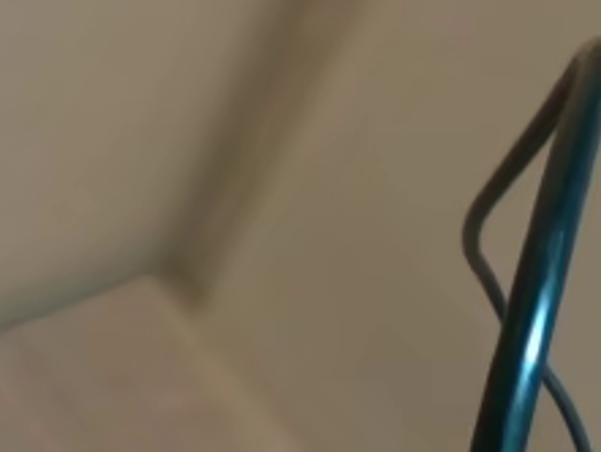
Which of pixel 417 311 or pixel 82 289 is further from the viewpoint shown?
pixel 82 289

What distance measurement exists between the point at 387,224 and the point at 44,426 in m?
0.284

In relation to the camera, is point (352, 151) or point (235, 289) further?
point (235, 289)

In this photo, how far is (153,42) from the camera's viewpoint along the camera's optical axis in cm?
61.7

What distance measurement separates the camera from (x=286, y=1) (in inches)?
24.30

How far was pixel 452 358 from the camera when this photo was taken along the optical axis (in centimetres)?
59.6

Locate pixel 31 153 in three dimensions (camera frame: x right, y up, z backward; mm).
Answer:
(-168, 44, -621)

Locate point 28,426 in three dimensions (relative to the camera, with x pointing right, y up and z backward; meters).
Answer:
(-0.187, -0.142, -0.658)

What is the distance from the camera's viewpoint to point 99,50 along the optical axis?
1.939 feet

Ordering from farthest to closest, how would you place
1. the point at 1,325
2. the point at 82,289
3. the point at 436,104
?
1. the point at 82,289
2. the point at 1,325
3. the point at 436,104

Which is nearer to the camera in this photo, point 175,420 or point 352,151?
point 352,151

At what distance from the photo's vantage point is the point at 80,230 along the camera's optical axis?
72.2 centimetres

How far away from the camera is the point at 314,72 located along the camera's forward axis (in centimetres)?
61.6

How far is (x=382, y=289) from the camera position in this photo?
625mm

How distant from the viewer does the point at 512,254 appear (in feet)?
1.775

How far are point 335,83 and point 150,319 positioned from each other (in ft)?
0.895

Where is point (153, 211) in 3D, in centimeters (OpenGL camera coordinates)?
(-11.4, 1.0, -75.7)

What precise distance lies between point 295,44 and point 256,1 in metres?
0.040

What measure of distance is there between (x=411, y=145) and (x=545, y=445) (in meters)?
0.216

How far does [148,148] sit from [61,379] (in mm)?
183

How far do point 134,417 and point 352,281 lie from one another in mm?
198

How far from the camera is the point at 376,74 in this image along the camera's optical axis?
0.580 metres

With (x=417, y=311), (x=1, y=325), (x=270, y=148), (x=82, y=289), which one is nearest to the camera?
(x=417, y=311)
